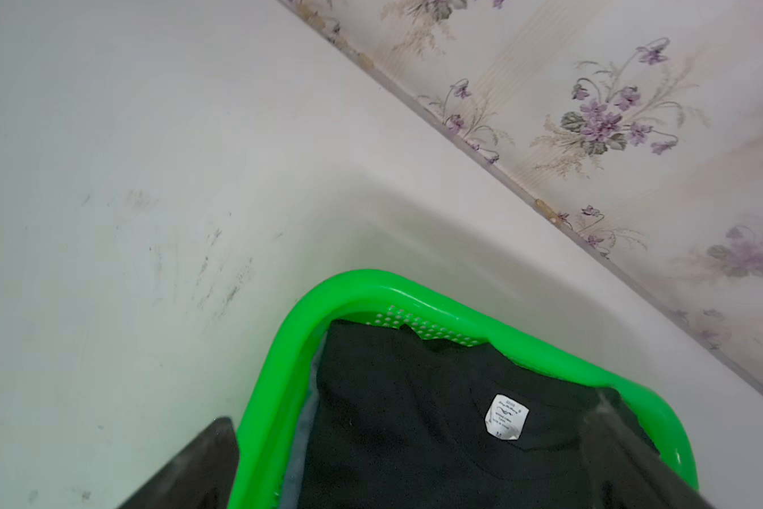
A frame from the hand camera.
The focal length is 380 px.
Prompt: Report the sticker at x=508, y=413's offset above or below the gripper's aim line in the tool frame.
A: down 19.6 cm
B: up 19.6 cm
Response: A

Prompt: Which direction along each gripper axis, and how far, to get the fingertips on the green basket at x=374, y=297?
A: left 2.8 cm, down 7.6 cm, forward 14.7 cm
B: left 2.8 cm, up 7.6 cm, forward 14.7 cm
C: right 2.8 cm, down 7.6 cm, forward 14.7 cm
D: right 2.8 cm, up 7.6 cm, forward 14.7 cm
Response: A

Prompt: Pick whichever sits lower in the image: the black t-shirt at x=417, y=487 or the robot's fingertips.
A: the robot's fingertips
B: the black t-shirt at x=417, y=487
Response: B

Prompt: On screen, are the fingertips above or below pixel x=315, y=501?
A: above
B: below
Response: A

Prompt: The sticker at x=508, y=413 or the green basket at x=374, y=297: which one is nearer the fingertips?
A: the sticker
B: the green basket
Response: B

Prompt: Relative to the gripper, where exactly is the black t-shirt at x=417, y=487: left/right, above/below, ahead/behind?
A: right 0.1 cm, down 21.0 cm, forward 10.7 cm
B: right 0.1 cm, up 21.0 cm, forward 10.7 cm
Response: A

